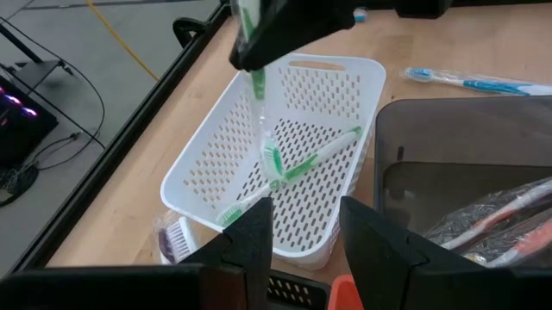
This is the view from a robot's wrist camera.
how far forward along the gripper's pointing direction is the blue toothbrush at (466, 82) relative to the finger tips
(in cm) 22.7 cm
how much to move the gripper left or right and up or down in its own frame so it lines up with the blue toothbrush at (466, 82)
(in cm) right by 20.1 cm / up by 2.9 cm
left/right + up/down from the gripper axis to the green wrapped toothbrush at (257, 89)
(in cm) left by 2.5 cm / up by 3.3 cm
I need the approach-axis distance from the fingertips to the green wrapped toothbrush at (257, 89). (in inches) 4.0 in
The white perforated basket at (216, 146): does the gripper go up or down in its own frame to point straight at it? down
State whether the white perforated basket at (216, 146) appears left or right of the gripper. left
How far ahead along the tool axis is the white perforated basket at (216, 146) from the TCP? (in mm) 173 mm
